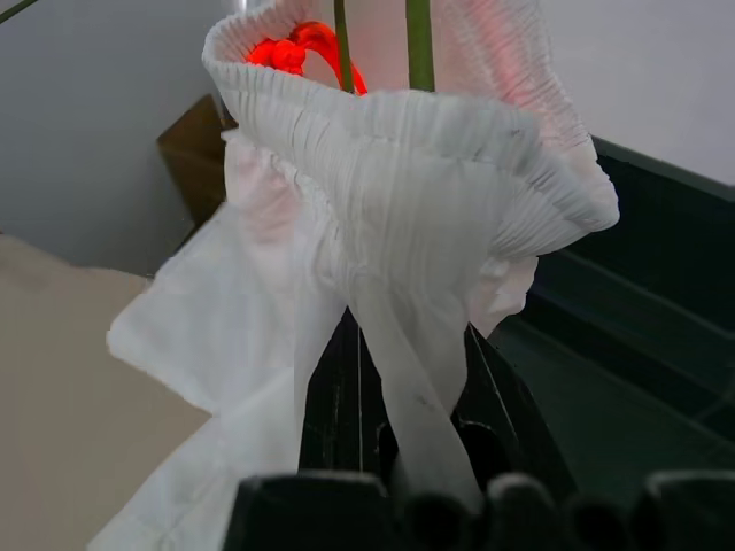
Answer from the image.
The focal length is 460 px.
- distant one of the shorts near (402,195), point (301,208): point (301,208)
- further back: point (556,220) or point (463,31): point (463,31)
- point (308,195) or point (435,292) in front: point (435,292)
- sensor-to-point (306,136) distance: 8.4cm
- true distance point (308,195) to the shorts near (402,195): 4.5cm
